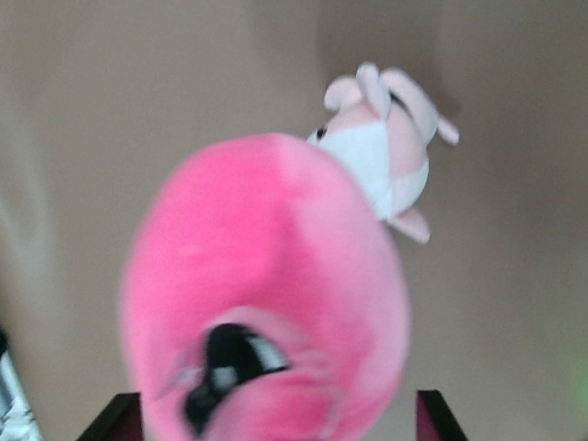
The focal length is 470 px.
Input: 30 cm — is the spot at (x=249, y=213) closer than that to the camera? Reply YES or NO.
Output: YES
Input: does the spot at (x=471, y=400) exceed 40 cm in distance from the camera
Reply YES or NO.
Output: YES
Input: Does the spot at (x=373, y=130) appear closer to the camera than the spot at (x=479, y=184) in this picture? Reply YES or NO.
Output: YES
Input: Quick one: depth of the spot at (x=26, y=120) in cm?
Output: The spot at (x=26, y=120) appears at a camera distance of 54.0 cm.
Input: Which has more distance from the camera: the spot at (x=389, y=106) or the spot at (x=266, y=27)?
Output: Comparing the spot at (x=389, y=106) and the spot at (x=266, y=27), the more distant object is the spot at (x=266, y=27).
